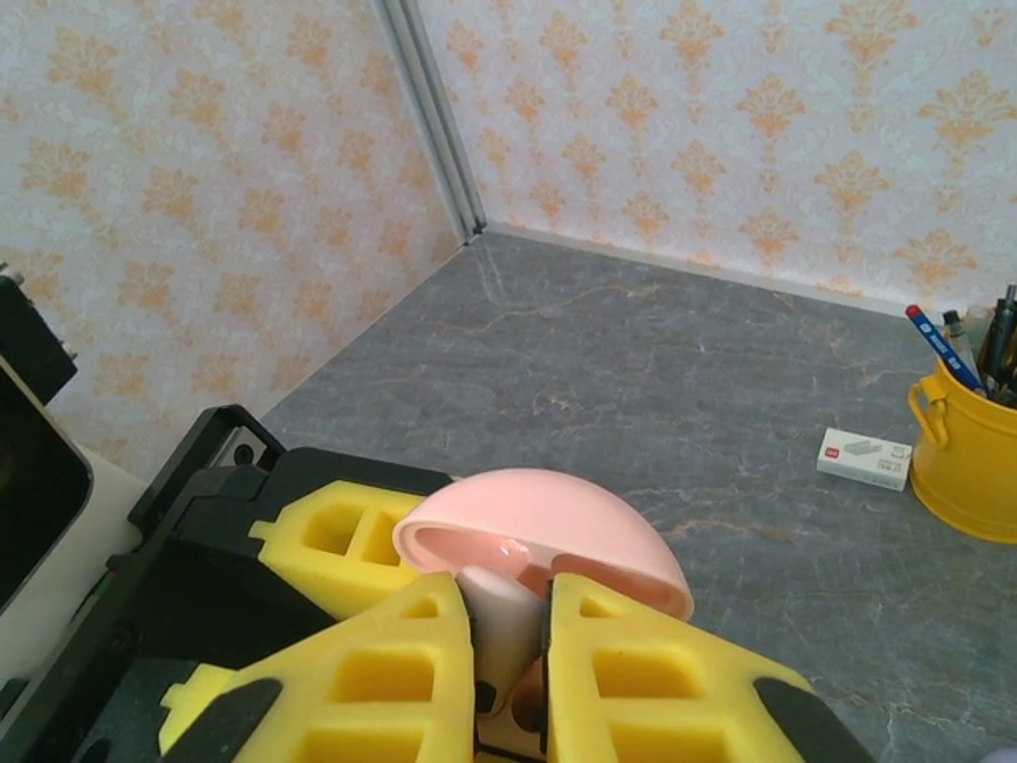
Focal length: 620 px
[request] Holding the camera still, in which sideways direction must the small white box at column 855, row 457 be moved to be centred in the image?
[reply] Left
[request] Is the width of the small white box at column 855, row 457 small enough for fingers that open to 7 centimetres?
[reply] Yes
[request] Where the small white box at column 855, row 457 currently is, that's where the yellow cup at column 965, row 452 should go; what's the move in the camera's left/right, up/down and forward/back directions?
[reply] Left by 2.0 centimetres, down by 1.3 centimetres and forward by 7.9 centimetres
